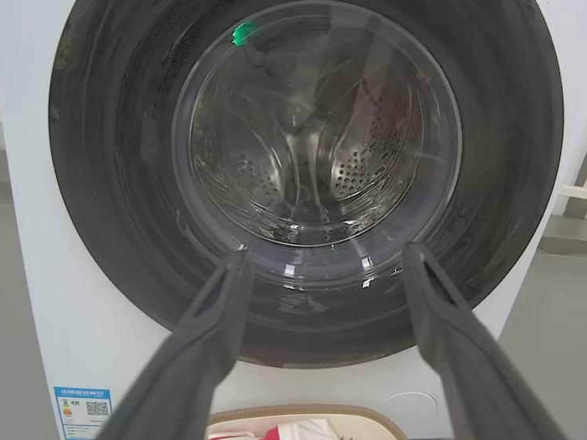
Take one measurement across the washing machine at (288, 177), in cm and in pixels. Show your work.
Real size ≈ 49.1 cm
Edge pixels: (11, 177), (558, 177)
Size in pixels = 558 - 11 = 547 px
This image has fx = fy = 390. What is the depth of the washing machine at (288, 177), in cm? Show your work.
Distance from the camera = focal length × real size / size in pixels = 390 × 49.1 / 547 = 35.0 cm
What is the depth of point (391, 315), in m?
0.418
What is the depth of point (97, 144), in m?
0.303
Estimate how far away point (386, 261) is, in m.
0.430
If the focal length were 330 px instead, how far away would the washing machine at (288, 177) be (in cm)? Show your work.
Distance from the camera = focal length × real size / size in pixels = 330 × 49.1 / 547 = 29.6 cm
